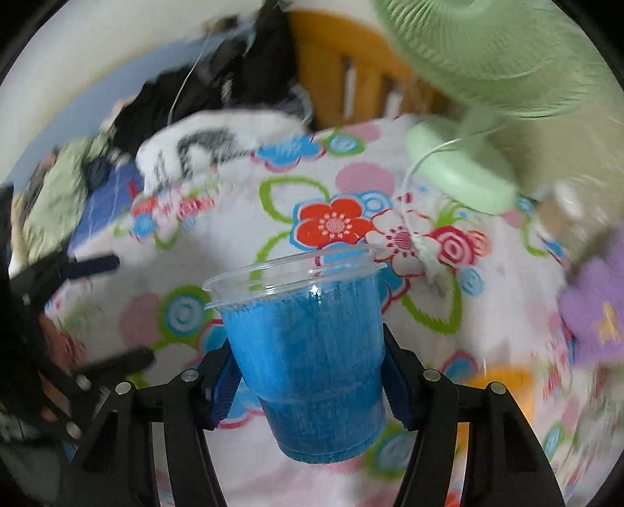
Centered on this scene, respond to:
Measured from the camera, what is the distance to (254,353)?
0.077 metres

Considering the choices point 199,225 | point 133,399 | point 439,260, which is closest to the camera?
point 133,399

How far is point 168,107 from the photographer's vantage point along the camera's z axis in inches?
24.05

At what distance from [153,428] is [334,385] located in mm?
183

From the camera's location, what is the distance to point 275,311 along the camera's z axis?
7.1cm

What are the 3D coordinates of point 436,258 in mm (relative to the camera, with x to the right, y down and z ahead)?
(115, -8, 197)

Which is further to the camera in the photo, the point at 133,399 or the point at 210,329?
the point at 210,329

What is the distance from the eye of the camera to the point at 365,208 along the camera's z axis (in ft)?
0.721

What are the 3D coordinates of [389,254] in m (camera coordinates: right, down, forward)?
(0.068, -0.010, 0.199)

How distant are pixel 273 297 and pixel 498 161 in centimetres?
34.7

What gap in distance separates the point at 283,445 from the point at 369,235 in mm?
175

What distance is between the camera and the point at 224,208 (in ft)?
0.736

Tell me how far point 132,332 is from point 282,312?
19.3 cm

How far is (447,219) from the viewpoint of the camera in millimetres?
215

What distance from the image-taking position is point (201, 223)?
0.218 metres

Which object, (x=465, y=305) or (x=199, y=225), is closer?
(x=465, y=305)

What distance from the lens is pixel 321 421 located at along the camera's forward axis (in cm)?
7.4
